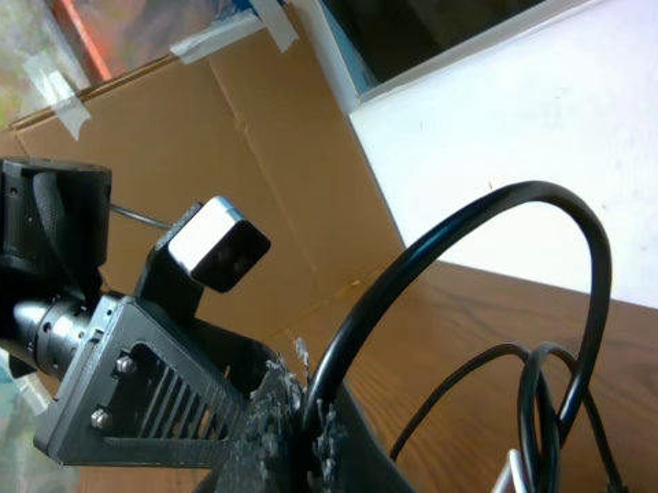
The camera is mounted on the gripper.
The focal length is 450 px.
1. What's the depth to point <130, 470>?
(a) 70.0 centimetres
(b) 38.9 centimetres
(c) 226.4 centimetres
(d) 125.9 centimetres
a
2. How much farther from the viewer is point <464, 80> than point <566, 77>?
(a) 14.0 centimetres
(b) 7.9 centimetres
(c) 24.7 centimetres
a
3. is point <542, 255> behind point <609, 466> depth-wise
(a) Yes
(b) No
a
